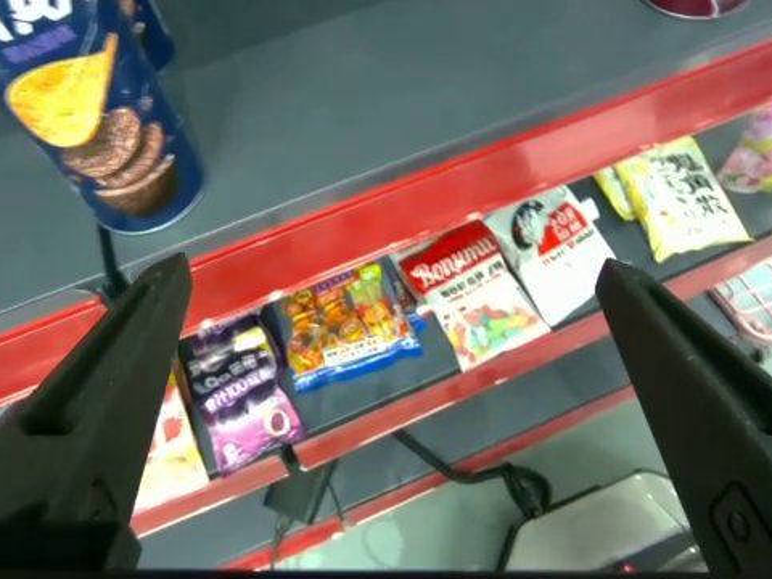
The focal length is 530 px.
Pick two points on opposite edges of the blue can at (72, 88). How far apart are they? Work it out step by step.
True span ≈ 5.9 cm
Edges: (27, 129), (135, 35)
Span in pixels = √((135 − 27)² + (129 − 35)²) = 143 px
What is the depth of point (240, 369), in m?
0.662
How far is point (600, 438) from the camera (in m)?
1.065
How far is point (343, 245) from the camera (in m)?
0.290
